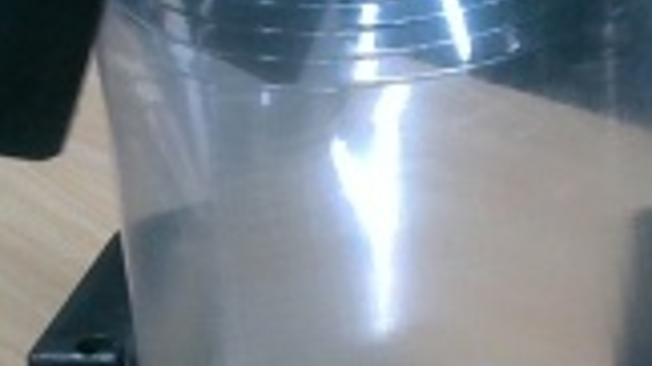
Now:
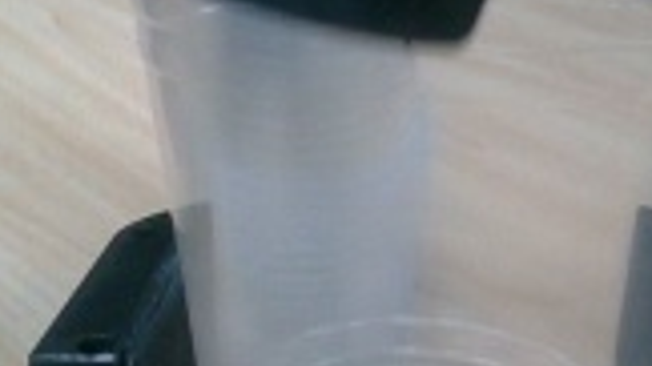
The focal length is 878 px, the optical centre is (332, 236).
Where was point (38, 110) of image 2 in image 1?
[8, 241]
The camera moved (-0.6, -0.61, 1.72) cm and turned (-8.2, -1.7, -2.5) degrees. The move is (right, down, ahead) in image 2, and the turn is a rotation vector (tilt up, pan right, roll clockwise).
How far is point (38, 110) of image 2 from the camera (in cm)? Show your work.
Match in image 1: (8, 241)
Lens distortion: small
With the camera's turn undone = (8, 241) rotated by (8.2, 1.7, 2.5) degrees = (37, 102)
Parallax in y = 102 - 110 = -8 px, too small to triangulate
Depth ≈ 39.7 cm
